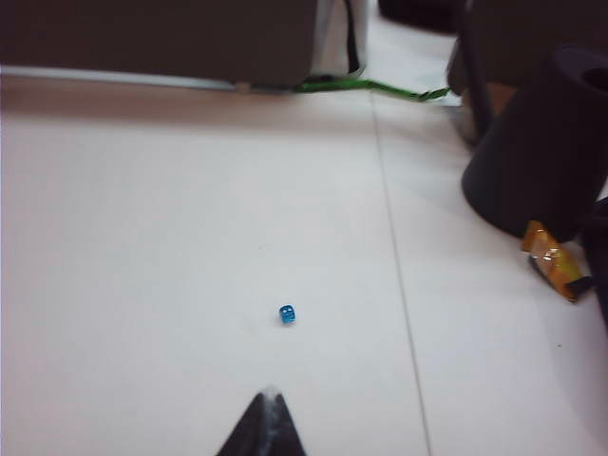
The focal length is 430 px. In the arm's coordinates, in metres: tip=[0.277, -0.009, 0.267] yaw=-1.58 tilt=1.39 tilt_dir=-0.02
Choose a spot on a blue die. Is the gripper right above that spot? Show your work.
Blue die: at (288, 313)
Spot straight below the gripper: below the image
Offset right in the image ≈ -0.002 m
Offset up in the image ≈ 0.186 m
Image right, in the arm's axes = (cos(yaw), sin(yaw)) = (cos(-1.58), sin(-1.58)) = (-0.009, -1.000)
Image up, in the arm's axes = (-sin(yaw), cos(yaw)) = (1.000, -0.009)
Move = offset right * image right + offset up * image up = -0.002 * (-0.009, -1.000) + 0.186 * (1.000, -0.009) = (0.186, 0.000) m
Target = tip + move = (0.277, -0.009) + (0.186, 0.000) = (0.463, -0.009) m
Distance to move = sqrt(0.186^2 + 0.000^2) = 0.186 m
Lined up (within 0.02 m)? 0.186 >= 0.02, so no
